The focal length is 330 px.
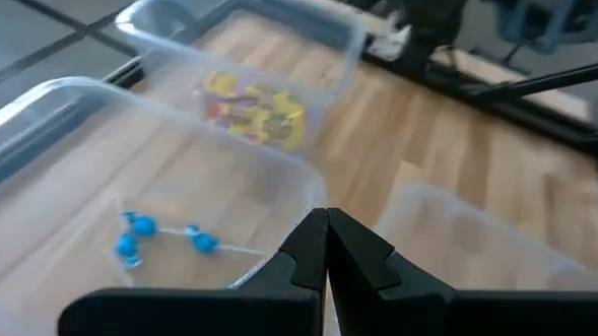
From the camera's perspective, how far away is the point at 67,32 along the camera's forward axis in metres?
1.88

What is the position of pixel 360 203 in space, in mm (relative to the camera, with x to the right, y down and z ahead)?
(82, 47, 437)

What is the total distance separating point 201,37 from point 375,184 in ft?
1.35

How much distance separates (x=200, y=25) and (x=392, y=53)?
370mm

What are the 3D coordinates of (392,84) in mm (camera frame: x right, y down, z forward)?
(174, -155, 611)

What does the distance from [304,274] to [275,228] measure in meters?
0.34

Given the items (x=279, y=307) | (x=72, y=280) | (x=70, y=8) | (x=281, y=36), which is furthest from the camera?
(x=70, y=8)

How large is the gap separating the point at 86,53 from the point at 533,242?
2.15 meters

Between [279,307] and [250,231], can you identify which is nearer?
[279,307]

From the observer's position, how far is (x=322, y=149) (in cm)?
48.3

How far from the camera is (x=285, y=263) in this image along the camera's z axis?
67 mm

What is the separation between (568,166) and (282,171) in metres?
0.49

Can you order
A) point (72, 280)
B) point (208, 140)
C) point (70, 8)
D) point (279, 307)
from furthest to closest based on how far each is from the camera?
1. point (70, 8)
2. point (208, 140)
3. point (72, 280)
4. point (279, 307)

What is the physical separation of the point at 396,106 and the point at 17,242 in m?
0.55

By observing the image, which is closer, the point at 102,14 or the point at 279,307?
the point at 279,307

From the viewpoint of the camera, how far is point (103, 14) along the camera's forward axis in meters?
2.04

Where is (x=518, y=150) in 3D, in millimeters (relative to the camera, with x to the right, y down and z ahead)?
(375, -29, 556)

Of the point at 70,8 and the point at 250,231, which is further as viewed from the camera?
the point at 70,8

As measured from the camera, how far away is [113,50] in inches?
73.28

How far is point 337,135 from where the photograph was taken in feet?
1.66

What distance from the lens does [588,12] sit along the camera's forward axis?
1625mm

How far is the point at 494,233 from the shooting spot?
44.0 cm

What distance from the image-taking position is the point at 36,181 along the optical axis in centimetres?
37.8
